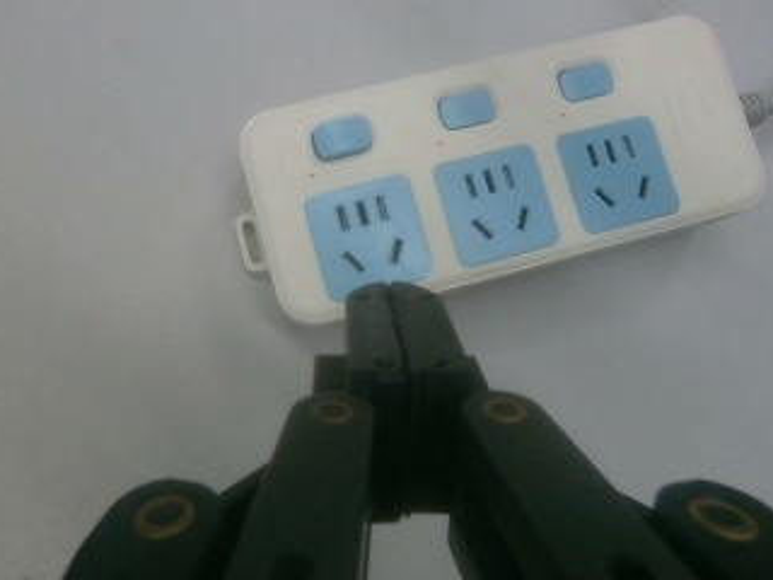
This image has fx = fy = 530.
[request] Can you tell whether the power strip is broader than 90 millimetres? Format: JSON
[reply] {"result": false}
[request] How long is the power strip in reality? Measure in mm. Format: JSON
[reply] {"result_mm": 177}
